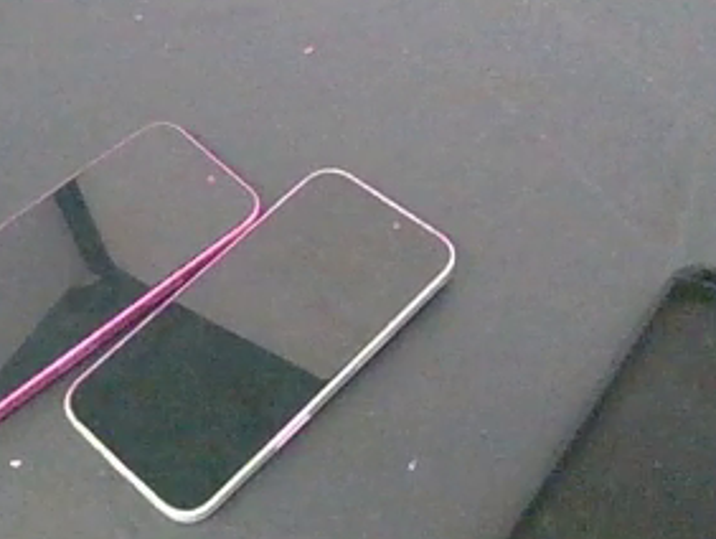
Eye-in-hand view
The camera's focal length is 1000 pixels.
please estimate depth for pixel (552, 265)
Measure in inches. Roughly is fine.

Maybe 15 in.

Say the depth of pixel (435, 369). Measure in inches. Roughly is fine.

It's roughly 14 in from the lens.

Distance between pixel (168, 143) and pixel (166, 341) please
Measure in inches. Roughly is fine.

Around 4 in, point to point.

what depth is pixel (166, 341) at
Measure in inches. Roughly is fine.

It's roughly 14 in from the lens.

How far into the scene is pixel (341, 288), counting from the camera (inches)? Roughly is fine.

Roughly 15 in.

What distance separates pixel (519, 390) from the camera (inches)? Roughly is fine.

14 in, roughly.

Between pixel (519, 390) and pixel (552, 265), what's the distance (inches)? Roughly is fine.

Straight line: 2 in.

